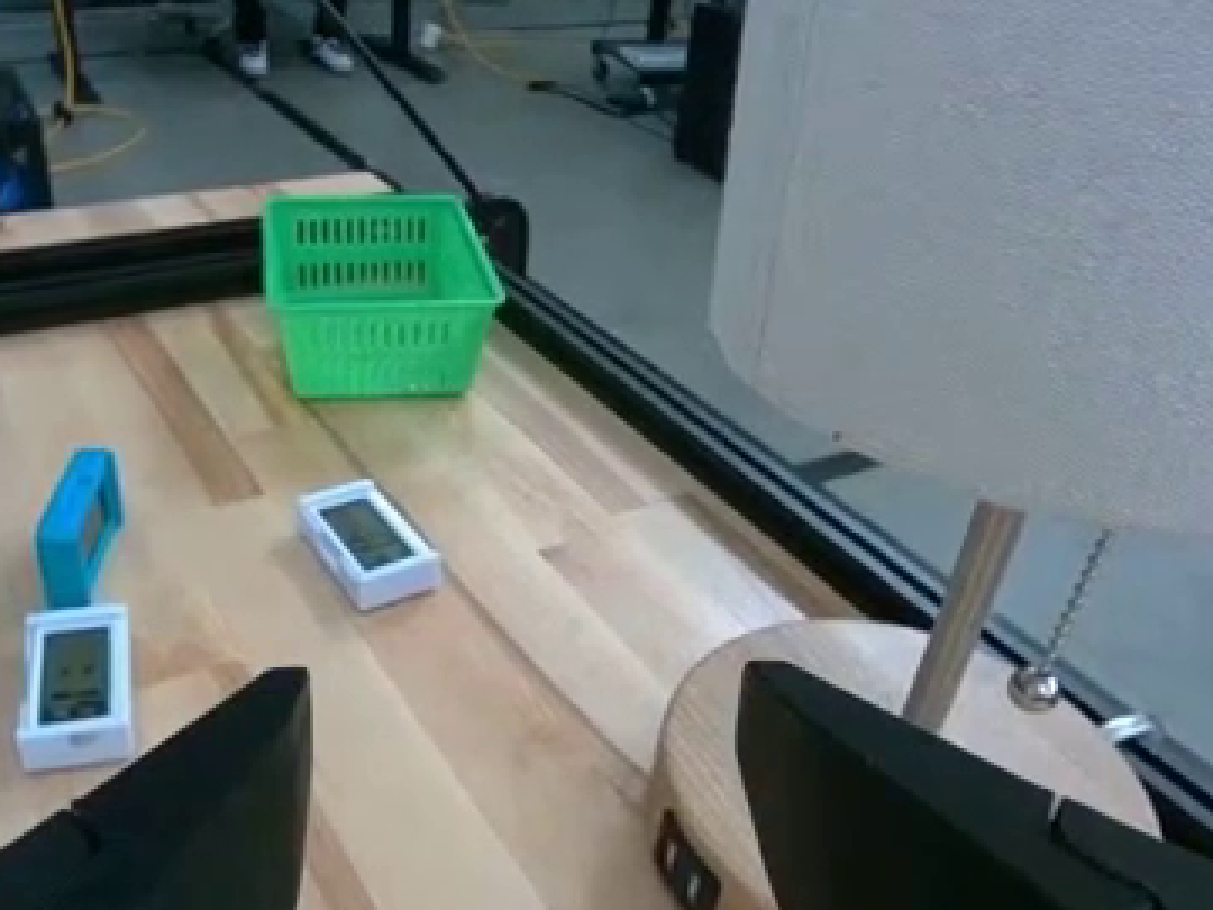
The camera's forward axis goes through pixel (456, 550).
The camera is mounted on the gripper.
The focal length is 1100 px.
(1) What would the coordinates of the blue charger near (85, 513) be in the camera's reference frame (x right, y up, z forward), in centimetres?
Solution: (-13.6, 1.0, 41.3)
